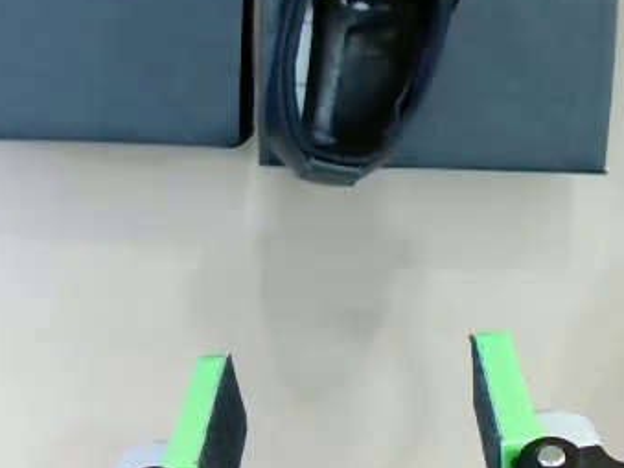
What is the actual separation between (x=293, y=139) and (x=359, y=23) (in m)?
0.08

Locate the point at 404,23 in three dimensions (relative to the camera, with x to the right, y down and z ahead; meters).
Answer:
(0.047, -0.109, 0.334)

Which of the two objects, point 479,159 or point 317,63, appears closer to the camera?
point 317,63

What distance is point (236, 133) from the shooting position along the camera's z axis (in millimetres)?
383

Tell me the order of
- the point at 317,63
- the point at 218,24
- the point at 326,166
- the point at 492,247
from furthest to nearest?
the point at 492,247 > the point at 218,24 > the point at 317,63 > the point at 326,166

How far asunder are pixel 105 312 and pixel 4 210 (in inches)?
4.09

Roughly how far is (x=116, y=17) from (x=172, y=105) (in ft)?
0.20

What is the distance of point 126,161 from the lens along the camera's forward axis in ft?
1.46

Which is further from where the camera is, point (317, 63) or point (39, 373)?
point (39, 373)

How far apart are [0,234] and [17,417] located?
13.4cm

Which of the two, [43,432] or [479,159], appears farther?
[43,432]

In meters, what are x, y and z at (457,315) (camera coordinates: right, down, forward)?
(0.099, 0.057, 0.449)

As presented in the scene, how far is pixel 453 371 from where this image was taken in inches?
17.71

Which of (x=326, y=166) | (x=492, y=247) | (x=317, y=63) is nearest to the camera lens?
(x=326, y=166)

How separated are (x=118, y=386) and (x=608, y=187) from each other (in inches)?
14.71

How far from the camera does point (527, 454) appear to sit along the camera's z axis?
10.0cm

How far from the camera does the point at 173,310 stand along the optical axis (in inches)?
17.66

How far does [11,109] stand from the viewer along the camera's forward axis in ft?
1.25

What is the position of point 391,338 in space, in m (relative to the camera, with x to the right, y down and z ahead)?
(0.053, 0.071, 0.449)

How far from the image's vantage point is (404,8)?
1.092ft

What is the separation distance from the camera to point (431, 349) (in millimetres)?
449

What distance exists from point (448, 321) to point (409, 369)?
0.138 feet

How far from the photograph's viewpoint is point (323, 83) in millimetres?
336
